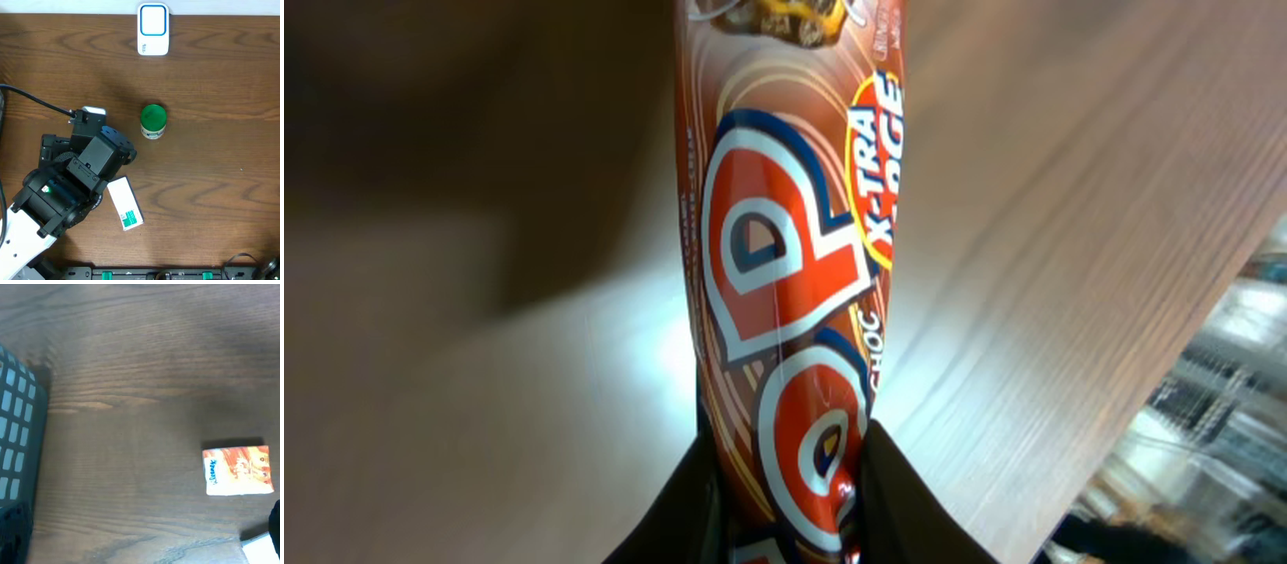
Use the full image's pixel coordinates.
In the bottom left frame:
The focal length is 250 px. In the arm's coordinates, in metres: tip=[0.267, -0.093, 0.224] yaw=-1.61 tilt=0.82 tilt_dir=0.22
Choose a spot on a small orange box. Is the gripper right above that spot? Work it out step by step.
Small orange box: at (239, 471)
Going straight down, the gripper lands at: (199, 512)
Error right in the picture ≈ 0.049 m
Error up in the picture ≈ 0.044 m
Picture right, in the arm's axes = (cos(yaw), sin(yaw)) = (cos(-1.61), sin(-1.61)) = (-0.039, -0.999)
Picture up, in the arm's axes = (-sin(yaw), cos(yaw)) = (0.999, -0.039)
Move = error right × picture right + error up × picture up = 0.049 × (-0.039, -0.999) + 0.044 × (0.999, -0.039) = (0.042, -0.051) m
Goal = tip + move = (0.267, -0.093) + (0.042, -0.051) = (0.309, -0.144) m
Length of the move = √(0.042² + (-0.051)²) = 0.066 m
Lined up (within 0.02 m)? 0.066 ≥ 0.02, so no
